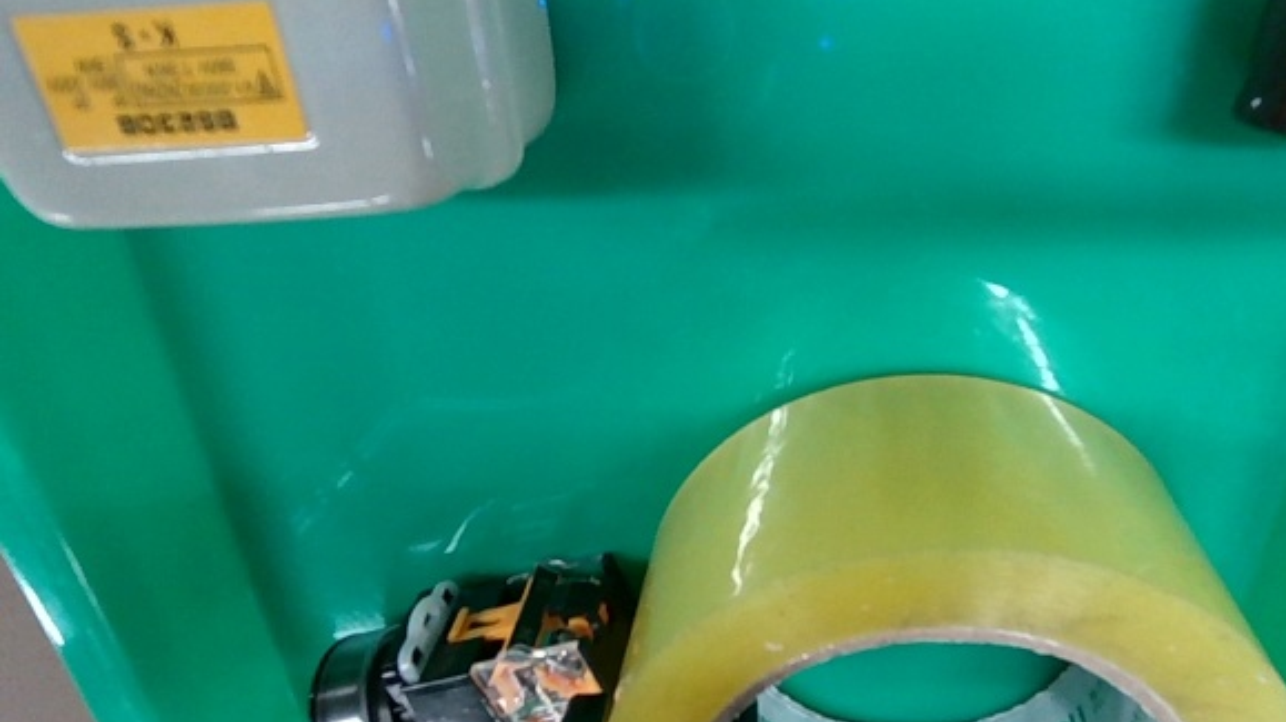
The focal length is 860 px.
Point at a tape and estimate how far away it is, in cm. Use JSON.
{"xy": [956, 587], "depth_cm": 11.4}
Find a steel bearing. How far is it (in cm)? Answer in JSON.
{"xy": [358, 716], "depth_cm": 17.3}
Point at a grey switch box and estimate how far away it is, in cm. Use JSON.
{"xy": [269, 56], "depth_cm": 9.0}
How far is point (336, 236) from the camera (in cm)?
15.4
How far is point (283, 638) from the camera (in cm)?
20.6
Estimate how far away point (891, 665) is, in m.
0.186
